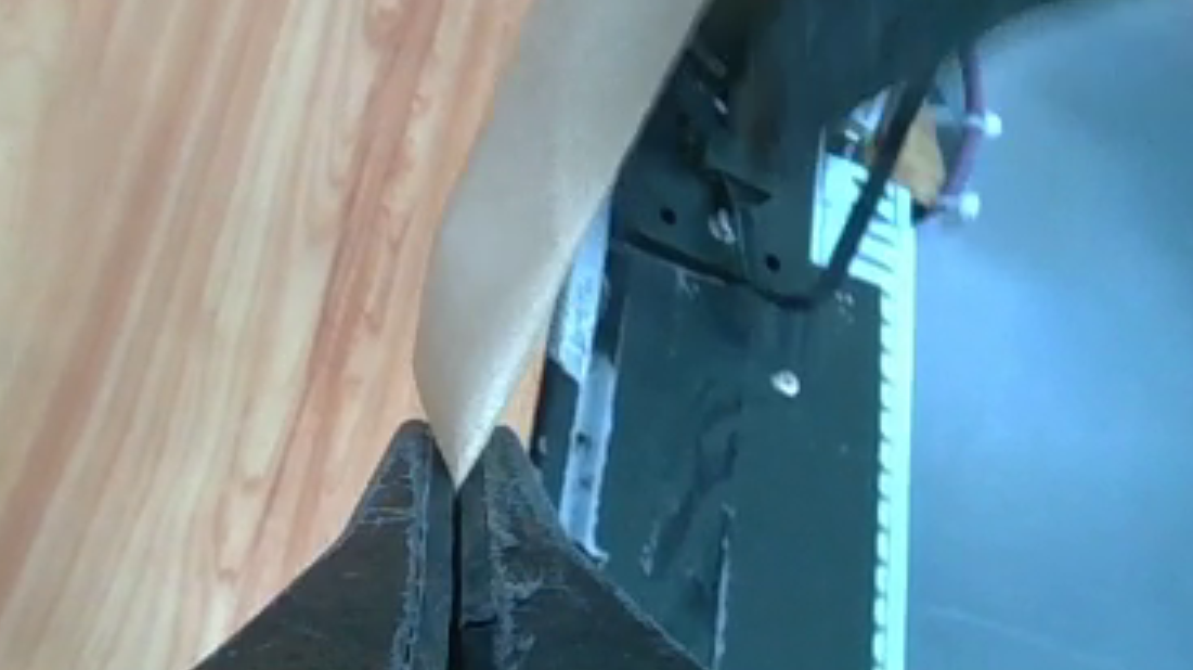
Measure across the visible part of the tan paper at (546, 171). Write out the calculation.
True size ≈ 1.4 cm
Edge pixels: (479, 140), (602, 198)
Size in pixels = sqrt((602 - 479)^2 + (198 - 140)^2) = 136 px
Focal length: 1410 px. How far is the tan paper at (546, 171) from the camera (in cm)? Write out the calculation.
Distance = focal length * true size / size in pixels = 1410 * 1.4 / 136 = 14.5 cm
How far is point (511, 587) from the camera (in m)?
0.10
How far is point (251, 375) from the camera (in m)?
0.38
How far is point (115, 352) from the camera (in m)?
0.36
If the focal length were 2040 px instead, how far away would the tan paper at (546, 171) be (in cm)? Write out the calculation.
Distance = focal length * true size / size in pixels = 2040 * 1.4 / 136 = 21.0 cm
